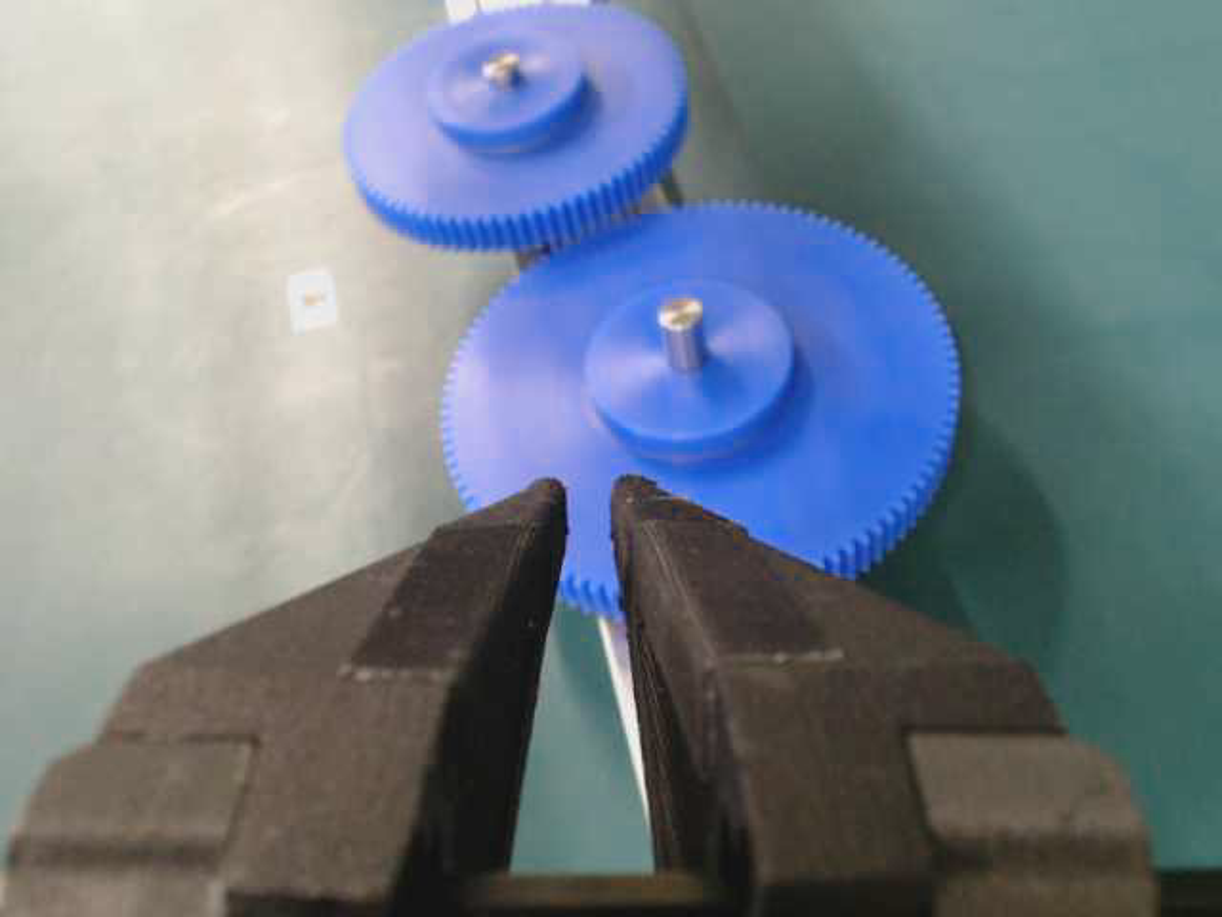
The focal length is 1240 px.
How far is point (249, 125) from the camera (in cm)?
54.8
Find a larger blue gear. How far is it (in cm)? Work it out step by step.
Pixel: (812, 428)
Endpoints: (443, 445), (957, 362)
Size in pixels = sqrt((957 - 443)^2 + (445 - 362)^2) = 521 px
Physical size ≈ 14.7 cm
Distance from the camera = focal length * physical size / size in pixels = 1240 * 14.7 / 521 = 35.0 cm
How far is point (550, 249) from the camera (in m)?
0.403
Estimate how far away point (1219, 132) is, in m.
0.445
